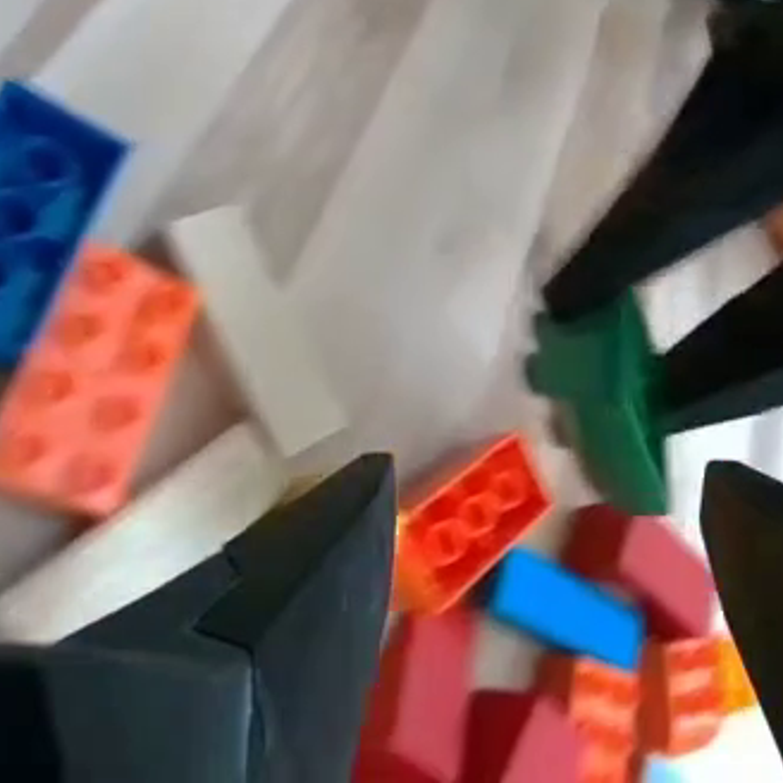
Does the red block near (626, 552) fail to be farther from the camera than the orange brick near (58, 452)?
No.
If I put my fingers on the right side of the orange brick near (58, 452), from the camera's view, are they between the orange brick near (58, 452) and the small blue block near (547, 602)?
Yes.
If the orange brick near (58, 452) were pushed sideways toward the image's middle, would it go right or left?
Right.
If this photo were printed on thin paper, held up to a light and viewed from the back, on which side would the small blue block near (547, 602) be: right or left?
Left.
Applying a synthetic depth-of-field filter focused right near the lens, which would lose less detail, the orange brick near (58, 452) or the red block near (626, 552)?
The orange brick.
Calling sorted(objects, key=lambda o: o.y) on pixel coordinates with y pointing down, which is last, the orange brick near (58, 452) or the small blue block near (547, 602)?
The small blue block.
